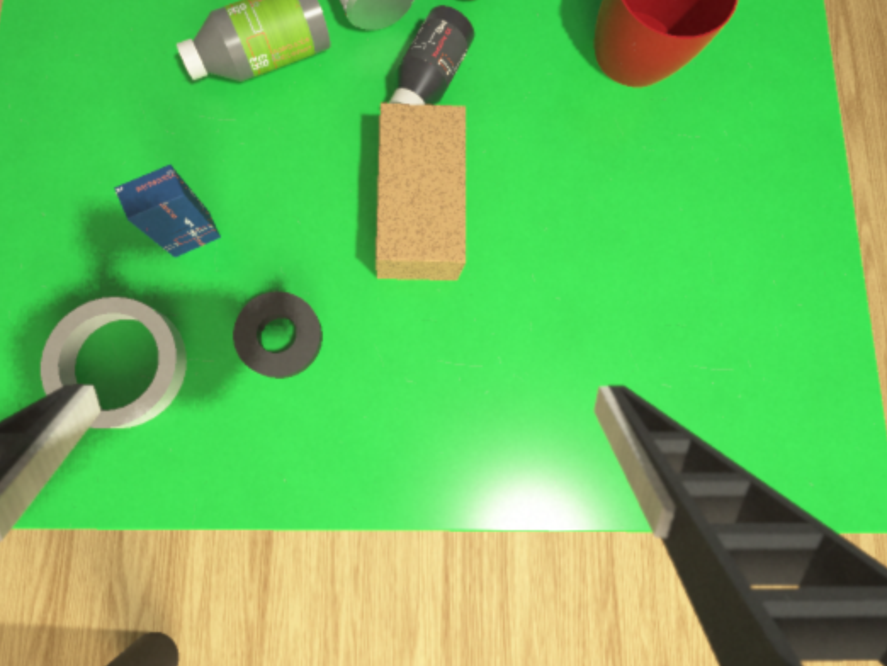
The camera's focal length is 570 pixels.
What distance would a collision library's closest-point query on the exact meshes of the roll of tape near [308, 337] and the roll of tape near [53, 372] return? 43 mm.
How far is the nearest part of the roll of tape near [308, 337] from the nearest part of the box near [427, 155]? 60 mm.
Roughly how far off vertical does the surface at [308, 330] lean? 89°.
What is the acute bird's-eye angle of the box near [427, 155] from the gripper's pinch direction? 89°.
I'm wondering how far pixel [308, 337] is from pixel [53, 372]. 195 mm.
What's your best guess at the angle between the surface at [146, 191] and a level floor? 0°.
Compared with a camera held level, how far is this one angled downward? 79°.
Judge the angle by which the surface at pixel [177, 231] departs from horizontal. 90°.
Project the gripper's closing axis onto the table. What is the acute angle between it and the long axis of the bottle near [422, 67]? 64°.
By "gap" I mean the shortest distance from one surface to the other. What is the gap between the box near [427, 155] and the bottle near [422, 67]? 5 mm.
